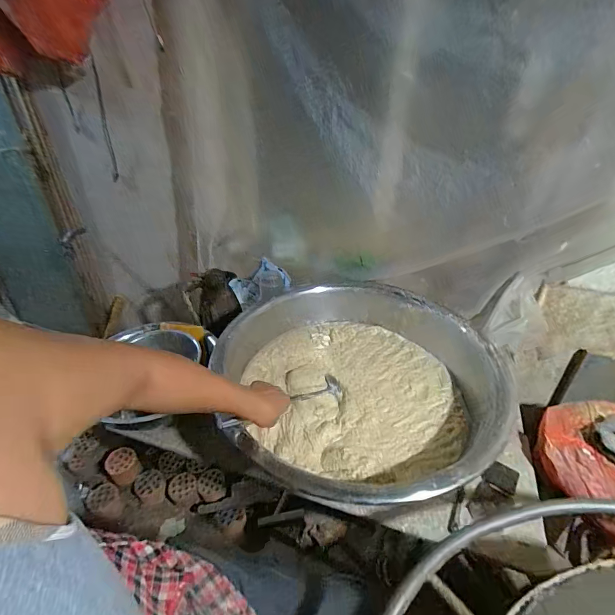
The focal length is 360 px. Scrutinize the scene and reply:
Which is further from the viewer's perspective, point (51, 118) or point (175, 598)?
point (51, 118)

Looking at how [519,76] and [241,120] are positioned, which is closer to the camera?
[519,76]

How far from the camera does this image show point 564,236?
780 millimetres

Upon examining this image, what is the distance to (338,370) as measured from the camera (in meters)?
0.874

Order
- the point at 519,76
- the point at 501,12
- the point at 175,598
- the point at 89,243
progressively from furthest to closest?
the point at 89,243, the point at 519,76, the point at 501,12, the point at 175,598

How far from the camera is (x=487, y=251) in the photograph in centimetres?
86.4

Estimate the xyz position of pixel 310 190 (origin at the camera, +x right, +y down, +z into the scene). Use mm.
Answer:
(8, -328, 1015)

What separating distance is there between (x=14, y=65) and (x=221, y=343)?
3.215ft

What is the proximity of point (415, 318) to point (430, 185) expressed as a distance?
1.141 ft

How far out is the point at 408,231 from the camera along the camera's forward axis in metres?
1.065

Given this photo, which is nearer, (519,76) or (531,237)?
(519,76)

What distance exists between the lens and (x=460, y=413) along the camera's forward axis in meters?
0.774

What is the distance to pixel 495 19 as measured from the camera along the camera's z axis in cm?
62.5

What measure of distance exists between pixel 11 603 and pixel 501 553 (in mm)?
703

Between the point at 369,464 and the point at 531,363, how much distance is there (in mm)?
606

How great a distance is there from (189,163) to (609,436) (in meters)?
1.235

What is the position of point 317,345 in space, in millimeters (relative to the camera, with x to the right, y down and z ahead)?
(27, 99, 941)

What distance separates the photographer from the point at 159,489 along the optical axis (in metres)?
1.285

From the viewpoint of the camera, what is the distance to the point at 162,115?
105.0 cm

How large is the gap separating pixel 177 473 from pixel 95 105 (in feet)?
4.013

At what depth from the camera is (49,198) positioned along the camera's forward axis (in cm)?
128.5

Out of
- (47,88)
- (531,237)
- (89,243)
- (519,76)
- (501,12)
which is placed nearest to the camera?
(501,12)

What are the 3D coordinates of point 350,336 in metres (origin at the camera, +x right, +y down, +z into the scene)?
(0.114, 0.077, 0.968)
